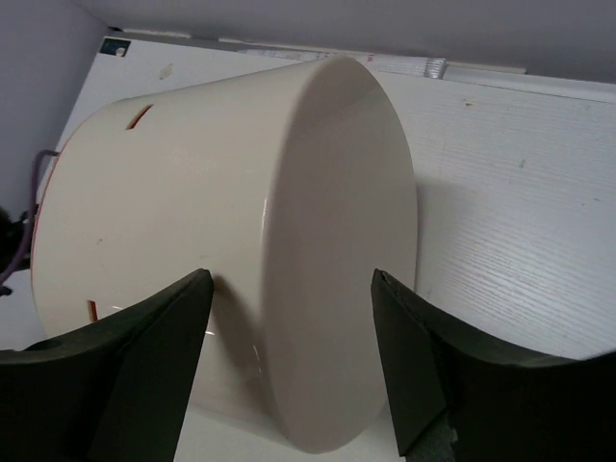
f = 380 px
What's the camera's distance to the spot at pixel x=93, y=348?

Around 7.1 centimeters.

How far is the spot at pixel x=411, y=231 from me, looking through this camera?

The depth is 30.1 centimeters.

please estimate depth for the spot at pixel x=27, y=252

About 44.0 centimeters.

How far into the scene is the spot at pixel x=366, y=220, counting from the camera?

22.0 centimeters, roughly.

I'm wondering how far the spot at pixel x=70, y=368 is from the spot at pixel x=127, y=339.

Around 2.0 centimeters, point to point.

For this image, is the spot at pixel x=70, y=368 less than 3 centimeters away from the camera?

nope

